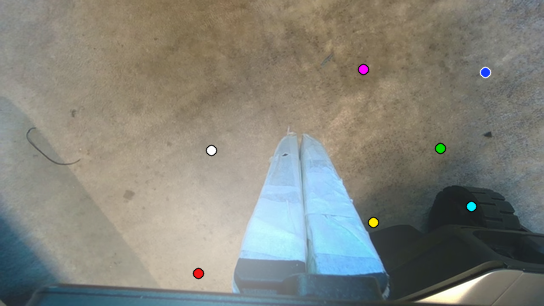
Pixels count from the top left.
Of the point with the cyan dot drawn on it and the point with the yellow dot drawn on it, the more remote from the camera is the point with the yellow dot drawn on it.
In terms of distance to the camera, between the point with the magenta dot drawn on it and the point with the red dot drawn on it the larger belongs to the point with the red dot drawn on it.
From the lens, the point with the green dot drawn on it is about 0.49m away.
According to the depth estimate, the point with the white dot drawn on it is 0.49m from the camera.
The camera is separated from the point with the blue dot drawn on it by 0.45m.
